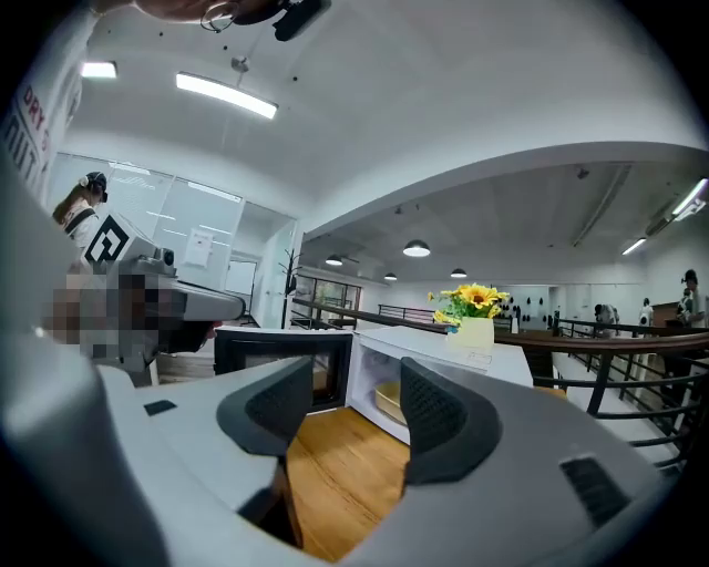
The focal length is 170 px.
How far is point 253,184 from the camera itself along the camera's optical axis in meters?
2.25

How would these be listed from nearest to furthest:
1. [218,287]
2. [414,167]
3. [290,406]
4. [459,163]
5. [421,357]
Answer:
[290,406], [421,357], [459,163], [414,167], [218,287]

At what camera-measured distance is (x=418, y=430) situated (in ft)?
0.23

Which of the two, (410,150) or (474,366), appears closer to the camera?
(474,366)

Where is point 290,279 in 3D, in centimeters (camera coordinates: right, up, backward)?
(-100.0, -0.4, -251.3)

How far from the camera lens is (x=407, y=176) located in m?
1.38

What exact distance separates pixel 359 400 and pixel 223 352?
0.39 metres

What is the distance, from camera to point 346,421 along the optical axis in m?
0.39

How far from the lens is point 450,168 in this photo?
3.476 feet

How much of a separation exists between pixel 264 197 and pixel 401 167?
2.15 metres

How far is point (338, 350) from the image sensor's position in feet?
1.45

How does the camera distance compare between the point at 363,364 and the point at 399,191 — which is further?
the point at 399,191

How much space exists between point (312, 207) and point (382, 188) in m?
1.70

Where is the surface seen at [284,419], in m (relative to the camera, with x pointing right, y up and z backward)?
(-0.033, -0.064, -0.061)

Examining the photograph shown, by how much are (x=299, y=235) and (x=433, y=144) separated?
2.32 metres

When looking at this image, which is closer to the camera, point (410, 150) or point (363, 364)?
point (363, 364)

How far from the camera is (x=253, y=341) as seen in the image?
33.0 cm

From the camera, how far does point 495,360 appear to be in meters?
0.26

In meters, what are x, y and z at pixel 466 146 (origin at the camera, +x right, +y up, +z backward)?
(0.875, 1.039, -0.961)

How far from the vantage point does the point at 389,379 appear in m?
0.53

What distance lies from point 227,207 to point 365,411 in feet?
9.72

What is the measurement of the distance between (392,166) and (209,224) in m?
2.58

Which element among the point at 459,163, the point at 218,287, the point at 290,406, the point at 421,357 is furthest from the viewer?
the point at 218,287
